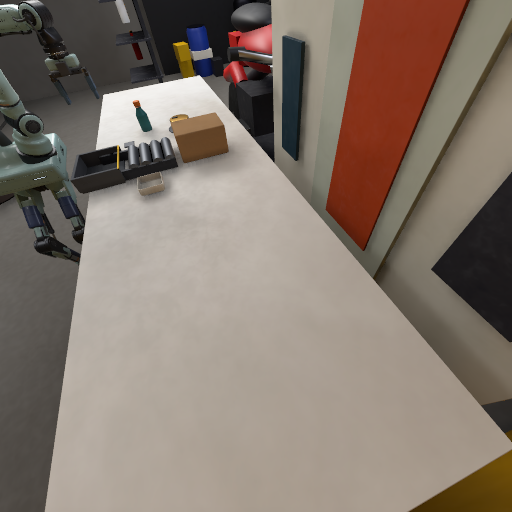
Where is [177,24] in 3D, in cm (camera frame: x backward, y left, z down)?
(-452.9, 149.3, -440.4)

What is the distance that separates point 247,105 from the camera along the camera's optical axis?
206.9 centimetres

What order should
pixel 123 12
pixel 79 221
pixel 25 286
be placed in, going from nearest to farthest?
pixel 79 221
pixel 25 286
pixel 123 12

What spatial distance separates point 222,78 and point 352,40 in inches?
185.41

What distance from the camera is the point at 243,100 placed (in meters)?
2.126

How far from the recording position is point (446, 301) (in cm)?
80.1

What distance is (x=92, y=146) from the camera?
3108 mm

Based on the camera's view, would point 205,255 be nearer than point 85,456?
No

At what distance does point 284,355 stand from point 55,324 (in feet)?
5.485

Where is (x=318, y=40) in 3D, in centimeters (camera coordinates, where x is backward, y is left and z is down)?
(-97.2, -25.5, -88.0)

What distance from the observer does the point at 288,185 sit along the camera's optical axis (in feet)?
2.913

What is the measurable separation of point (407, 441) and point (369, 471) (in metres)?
0.083

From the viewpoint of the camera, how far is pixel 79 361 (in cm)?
53.5

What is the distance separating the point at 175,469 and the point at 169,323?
0.273 m

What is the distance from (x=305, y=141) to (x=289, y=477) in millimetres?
1390

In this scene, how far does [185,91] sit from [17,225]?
77.26 inches

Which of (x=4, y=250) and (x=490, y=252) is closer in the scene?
(x=490, y=252)

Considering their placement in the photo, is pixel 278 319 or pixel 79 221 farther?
pixel 79 221

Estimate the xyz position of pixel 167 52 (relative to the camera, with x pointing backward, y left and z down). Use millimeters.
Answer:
(-4759, 1769, -4068)

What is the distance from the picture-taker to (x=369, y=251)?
1074 millimetres

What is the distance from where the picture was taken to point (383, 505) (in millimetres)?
360

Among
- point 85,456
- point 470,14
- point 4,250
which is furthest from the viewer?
point 4,250

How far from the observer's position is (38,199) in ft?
4.484
